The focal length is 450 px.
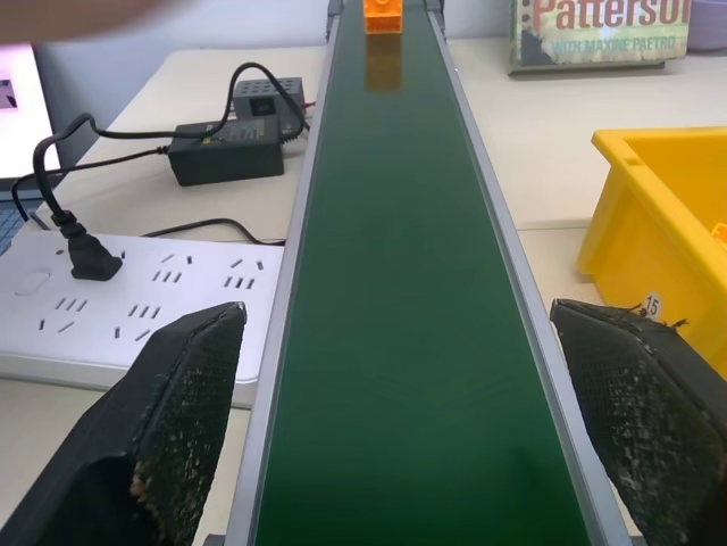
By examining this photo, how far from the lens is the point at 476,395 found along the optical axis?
13.9cm

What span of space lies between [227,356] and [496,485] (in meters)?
0.079

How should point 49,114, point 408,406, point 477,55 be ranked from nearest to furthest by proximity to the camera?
point 408,406, point 477,55, point 49,114

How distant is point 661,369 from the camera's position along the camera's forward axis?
0.218 ft

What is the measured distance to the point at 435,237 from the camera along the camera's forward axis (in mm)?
198

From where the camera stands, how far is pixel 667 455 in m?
0.065

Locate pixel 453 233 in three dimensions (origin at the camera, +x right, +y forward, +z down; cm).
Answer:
(4.0, 19.9, -1.8)

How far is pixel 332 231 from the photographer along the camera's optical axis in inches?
8.03

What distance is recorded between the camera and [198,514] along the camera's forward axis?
7.3 centimetres

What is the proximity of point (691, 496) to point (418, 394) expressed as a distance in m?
0.084

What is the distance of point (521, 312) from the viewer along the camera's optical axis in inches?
6.46

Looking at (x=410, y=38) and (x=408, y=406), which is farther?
(x=410, y=38)

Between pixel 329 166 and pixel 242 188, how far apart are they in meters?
0.169

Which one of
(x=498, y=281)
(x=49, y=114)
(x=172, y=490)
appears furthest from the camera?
(x=49, y=114)

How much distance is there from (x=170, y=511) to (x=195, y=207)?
0.341 m

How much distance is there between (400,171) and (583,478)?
6.65 inches

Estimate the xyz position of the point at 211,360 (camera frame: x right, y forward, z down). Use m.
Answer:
(-0.027, 0.081, 0.015)

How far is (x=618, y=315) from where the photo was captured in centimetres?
8.2

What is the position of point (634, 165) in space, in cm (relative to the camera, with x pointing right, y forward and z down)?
(13.7, 22.5, -5.6)

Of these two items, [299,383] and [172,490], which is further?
[299,383]

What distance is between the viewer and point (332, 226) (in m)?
0.206

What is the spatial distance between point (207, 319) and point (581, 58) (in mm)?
561
